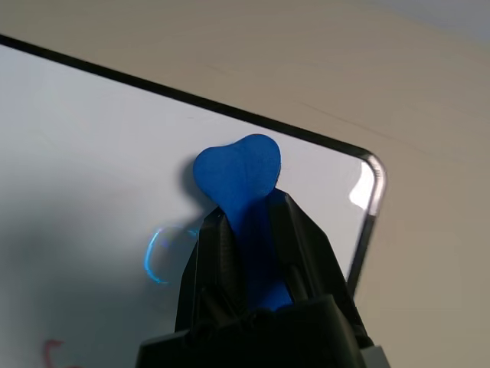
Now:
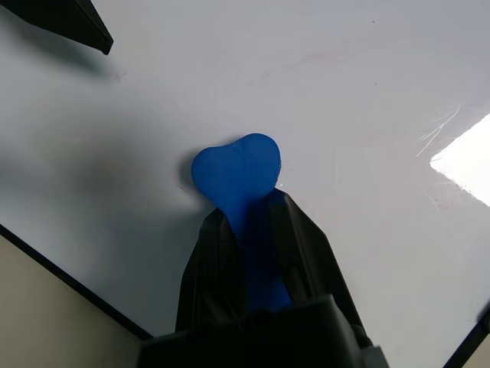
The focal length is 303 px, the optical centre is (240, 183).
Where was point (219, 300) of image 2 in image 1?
on the gripper
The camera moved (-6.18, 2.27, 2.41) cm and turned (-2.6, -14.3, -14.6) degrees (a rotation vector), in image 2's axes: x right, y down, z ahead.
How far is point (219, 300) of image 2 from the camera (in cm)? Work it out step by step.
Same point in image 1: it moves with the camera, so can't triangulate
Depth by eye ≈ 8.8 cm
